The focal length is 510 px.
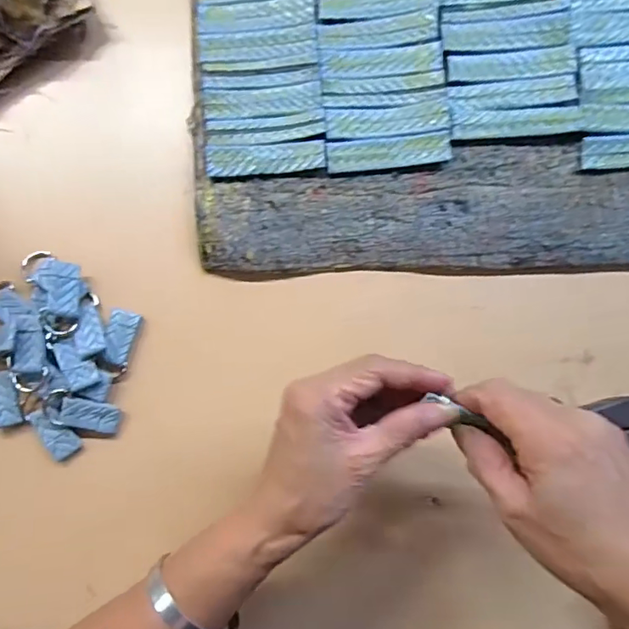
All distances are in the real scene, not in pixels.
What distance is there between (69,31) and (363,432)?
32.1 centimetres

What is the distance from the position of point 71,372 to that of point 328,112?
235mm

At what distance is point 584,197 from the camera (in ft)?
1.179

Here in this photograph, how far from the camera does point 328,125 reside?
13.66 inches

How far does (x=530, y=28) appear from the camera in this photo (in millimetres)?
367

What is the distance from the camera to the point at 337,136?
34.8cm

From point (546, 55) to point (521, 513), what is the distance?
0.289m

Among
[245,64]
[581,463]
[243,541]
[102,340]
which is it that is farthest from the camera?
[245,64]

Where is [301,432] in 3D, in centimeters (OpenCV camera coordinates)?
(-0.8, 5.7, 24.2)

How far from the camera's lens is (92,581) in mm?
311

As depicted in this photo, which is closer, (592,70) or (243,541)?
(243,541)

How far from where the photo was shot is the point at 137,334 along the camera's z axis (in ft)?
1.075

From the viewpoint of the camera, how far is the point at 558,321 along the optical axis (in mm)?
353

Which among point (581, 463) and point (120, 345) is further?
point (120, 345)

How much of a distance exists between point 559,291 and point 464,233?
70 mm

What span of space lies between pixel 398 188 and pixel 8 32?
0.901 feet

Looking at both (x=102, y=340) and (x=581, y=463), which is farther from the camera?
(x=102, y=340)

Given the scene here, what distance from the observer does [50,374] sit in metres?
0.309

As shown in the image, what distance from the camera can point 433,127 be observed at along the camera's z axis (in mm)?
352

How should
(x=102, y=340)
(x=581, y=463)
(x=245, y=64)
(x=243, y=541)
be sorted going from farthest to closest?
(x=245, y=64), (x=102, y=340), (x=243, y=541), (x=581, y=463)

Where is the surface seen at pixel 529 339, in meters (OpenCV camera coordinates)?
(0.132, 0.018, 0.347)

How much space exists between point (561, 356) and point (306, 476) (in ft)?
0.654

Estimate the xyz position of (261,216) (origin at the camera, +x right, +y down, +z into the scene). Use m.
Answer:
(-0.038, -0.063, 0.343)
